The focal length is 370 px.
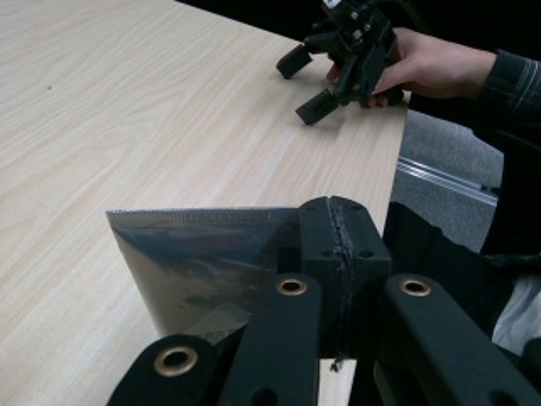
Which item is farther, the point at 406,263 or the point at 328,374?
the point at 406,263

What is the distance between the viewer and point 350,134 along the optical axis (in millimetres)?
394

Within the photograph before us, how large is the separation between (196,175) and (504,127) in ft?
1.124

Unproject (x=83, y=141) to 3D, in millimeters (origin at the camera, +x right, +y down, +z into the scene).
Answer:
(-159, -53, 325)

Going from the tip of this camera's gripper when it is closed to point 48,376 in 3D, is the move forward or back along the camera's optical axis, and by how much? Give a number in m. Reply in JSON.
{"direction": "forward", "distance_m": 0.086}

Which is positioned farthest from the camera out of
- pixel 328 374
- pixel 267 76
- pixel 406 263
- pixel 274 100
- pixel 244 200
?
pixel 267 76

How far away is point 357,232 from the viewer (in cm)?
9.0

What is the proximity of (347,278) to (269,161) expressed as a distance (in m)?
0.270

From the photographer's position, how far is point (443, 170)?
57.93 inches

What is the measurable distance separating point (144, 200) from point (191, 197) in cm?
3.5

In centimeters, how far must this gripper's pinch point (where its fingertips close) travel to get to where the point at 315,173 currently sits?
23.2

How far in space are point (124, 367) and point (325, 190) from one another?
204 millimetres

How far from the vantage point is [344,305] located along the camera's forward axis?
0.080 meters

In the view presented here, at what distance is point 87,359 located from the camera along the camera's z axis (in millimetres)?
206

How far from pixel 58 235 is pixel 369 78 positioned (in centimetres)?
30.0

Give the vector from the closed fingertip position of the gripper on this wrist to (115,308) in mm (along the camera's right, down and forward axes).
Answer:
(-111, 56, 115)

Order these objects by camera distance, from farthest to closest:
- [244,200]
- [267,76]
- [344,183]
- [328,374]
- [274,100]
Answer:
1. [267,76]
2. [274,100]
3. [344,183]
4. [244,200]
5. [328,374]

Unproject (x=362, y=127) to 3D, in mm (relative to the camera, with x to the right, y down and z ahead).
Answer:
(104, -84, 406)

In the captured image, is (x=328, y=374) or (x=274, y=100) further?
(x=274, y=100)

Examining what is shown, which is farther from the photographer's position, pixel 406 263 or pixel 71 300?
pixel 406 263

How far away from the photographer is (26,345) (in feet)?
0.682

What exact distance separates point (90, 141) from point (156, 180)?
0.073 metres

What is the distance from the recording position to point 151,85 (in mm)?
400

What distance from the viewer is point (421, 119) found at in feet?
5.672

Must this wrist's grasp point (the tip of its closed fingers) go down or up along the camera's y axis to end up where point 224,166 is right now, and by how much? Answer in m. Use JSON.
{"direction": "up", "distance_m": 0.040}

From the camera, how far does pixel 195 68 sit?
17.26 inches

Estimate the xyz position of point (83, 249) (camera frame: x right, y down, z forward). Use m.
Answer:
(-0.124, 0.031, 0.253)
